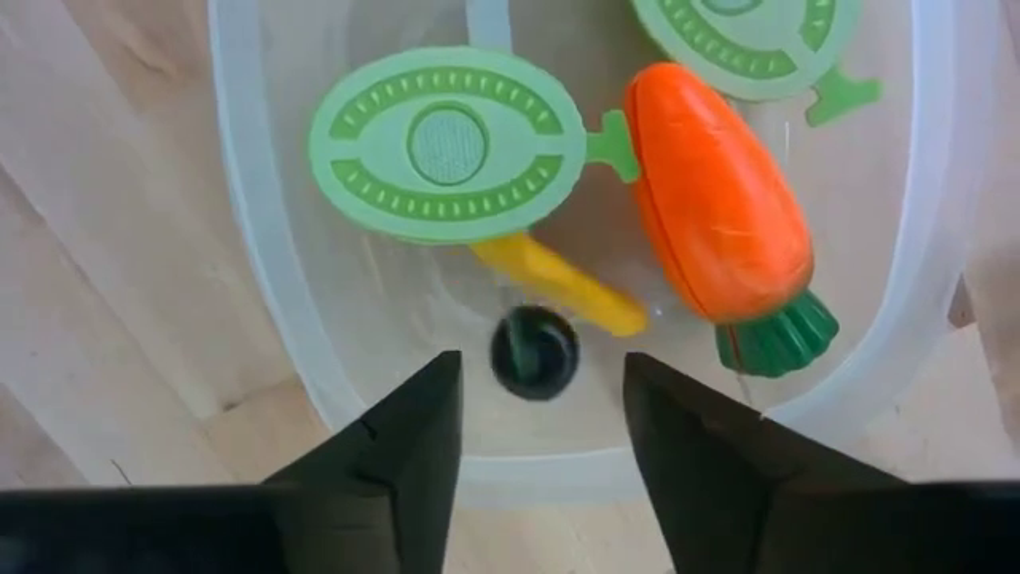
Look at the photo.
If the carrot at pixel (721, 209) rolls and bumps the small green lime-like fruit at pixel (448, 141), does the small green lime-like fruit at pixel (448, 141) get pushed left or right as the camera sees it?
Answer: Left
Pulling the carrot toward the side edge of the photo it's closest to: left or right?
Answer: Right
